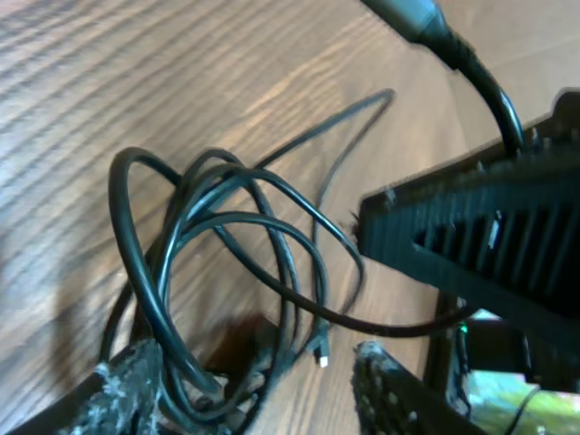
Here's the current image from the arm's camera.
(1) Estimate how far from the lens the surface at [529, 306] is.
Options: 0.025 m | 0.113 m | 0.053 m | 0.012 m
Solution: 0.113 m
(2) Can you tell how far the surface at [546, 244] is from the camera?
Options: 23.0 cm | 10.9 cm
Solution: 10.9 cm
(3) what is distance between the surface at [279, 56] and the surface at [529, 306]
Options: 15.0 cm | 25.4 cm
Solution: 25.4 cm
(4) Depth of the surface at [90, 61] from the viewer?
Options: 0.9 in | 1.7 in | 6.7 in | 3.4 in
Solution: 6.7 in
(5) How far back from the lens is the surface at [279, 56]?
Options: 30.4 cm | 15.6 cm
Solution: 30.4 cm
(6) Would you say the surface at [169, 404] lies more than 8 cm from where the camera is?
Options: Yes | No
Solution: Yes
